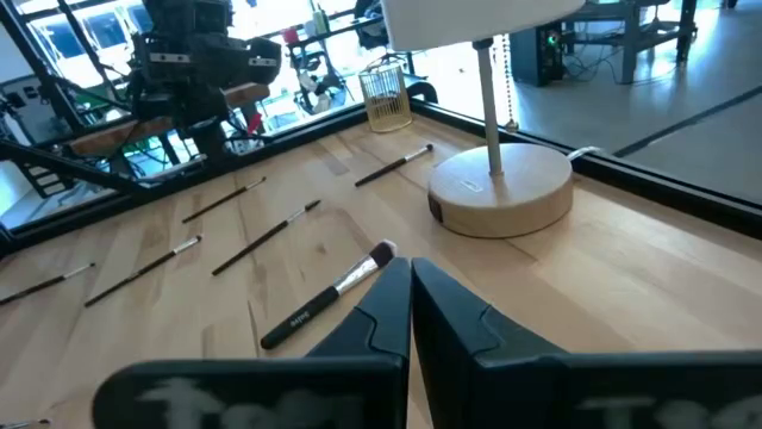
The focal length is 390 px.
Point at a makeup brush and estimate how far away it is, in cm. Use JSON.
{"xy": [305, 311], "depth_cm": 31.8}
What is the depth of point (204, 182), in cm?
68.9
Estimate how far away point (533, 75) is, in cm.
335.5
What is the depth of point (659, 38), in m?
2.892
